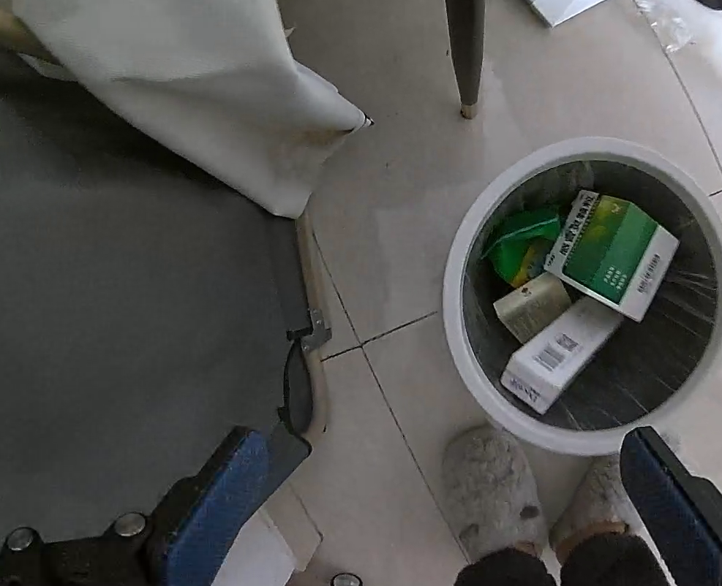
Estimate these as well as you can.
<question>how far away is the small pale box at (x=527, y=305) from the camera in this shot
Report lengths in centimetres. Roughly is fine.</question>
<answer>Approx. 39 cm</answer>
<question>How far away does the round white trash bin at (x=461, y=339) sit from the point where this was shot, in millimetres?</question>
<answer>Approx. 311 mm</answer>
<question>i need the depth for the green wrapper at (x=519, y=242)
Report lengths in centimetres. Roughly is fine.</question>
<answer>Approx. 42 cm</answer>
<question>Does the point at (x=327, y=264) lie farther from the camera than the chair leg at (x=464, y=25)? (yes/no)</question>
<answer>Yes</answer>
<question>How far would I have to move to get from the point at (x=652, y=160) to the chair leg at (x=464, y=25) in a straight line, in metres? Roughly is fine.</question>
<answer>Approx. 0.18 m</answer>
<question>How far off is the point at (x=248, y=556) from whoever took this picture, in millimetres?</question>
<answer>Approx. 527 mm</answer>
